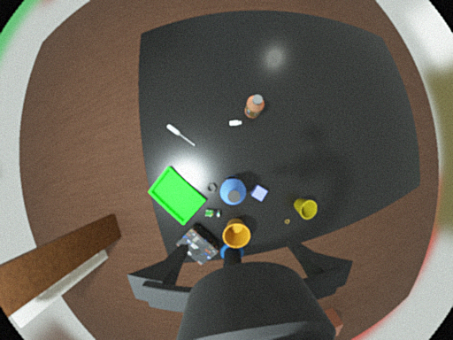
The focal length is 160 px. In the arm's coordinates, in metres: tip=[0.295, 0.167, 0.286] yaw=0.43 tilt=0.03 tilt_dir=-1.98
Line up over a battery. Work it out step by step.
Battery: pixel (212, 212)
Going straight down, the gripper lands at: (233, 197)
Offset right in the image ≈ -0.070 m
Offset up in the image ≈ -0.095 m
Image right, in the arm's axes = (cos(yaw), sin(yaw)) = (cos(0.43), sin(0.43)) = (0.909, 0.417)
Image up, in the arm's axes = (-sin(yaw), cos(yaw)) = (-0.417, 0.909)
Move = offset right × image right + offset up × image up = -0.070 × (0.909, 0.417) + (-0.095) × (-0.417, 0.909) = (-0.024, -0.116) m
Goal = tip + move = (0.295, 0.167) + (-0.024, -0.116) = (0.271, 0.051) m
Distance to move = √((-0.024)² + (-0.116)²) = 0.118 m
Lined up already (within 0.02 m)? 0.118 ≥ 0.02, so no
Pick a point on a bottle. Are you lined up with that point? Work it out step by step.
Bottle: pixel (233, 194)
Going straight down, the gripper lands at: (233, 197)
Offset right in the image ≈ 0.001 m
Offset up in the image ≈ 0.006 m
Image right, in the arm's axes = (cos(yaw), sin(yaw)) = (cos(0.43), sin(0.43)) = (0.909, 0.417)
Image up, in the arm's axes = (-sin(yaw), cos(yaw)) = (-0.417, 0.909)
Move = offset right × image right + offset up × image up = 0.001 × (0.909, 0.417) + 0.006 × (-0.417, 0.909) = (-0.002, 0.006) m
Goal = tip + move = (0.295, 0.167) + (-0.002, 0.006) = (0.293, 0.173) m
Distance to move = √((-0.002)² + 0.006²) = 0.006 m
Lined up (within 0.02 m)? 0.006 < 0.02, so yes
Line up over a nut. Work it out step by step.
Nut: pixel (208, 189)
Going straight down, the gripper lands at: (233, 197)
Offset right in the image ≈ -0.083 m
Offset up in the image ≈ -0.013 m, ignoring height (the point only appears above the landing spot because of the viewpoint)
Image right, in the arm's axes = (cos(yaw), sin(yaw)) = (cos(0.43), sin(0.43)) = (0.909, 0.417)
Image up, in the arm's axes = (-sin(yaw), cos(yaw)) = (-0.417, 0.909)
Move = offset right × image right + offset up × image up = -0.083 × (0.909, 0.417) + (-0.013) × (-0.417, 0.909) = (-0.070, -0.046) m
Goal = tip + move = (0.295, 0.167) + (-0.070, -0.046) = (0.225, 0.121) m
Distance to move = √((-0.070)² + (-0.046)²) = 0.084 m
Lined up already (within 0.02 m)? 0.084 ≥ 0.02, so no
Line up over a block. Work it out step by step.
Block: pixel (258, 192)
Going straight down, the gripper lands at: (233, 197)
Offset right in the image ≈ 0.091 m
Offset up in the image ≈ -0.024 m, ignoring height (the point only appears above the landing spot because of the viewpoint)
Image right, in the arm's axes = (cos(yaw), sin(yaw)) = (cos(0.43), sin(0.43)) = (0.909, 0.417)
Image up, in the arm's axes = (-sin(yaw), cos(yaw)) = (-0.417, 0.909)
Move = offset right × image right + offset up × image up = 0.091 × (0.909, 0.417) + (-0.024) × (-0.417, 0.909) = (0.093, 0.016) m
Goal = tip + move = (0.295, 0.167) + (0.093, 0.016) = (0.388, 0.183) m
Distance to move = √(0.093² + 0.016²) = 0.094 m
Lined up already (within 0.02 m)? 0.094 ≥ 0.02, so no
